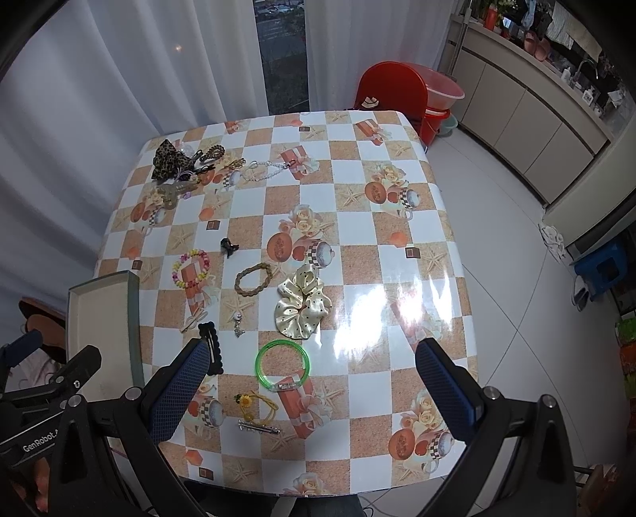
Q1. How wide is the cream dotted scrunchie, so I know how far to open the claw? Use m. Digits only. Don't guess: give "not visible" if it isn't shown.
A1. 0.087

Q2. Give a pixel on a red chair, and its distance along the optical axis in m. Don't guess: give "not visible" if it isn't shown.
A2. (392, 92), 0.822m

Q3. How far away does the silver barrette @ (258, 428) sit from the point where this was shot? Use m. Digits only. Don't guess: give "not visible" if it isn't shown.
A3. 0.291

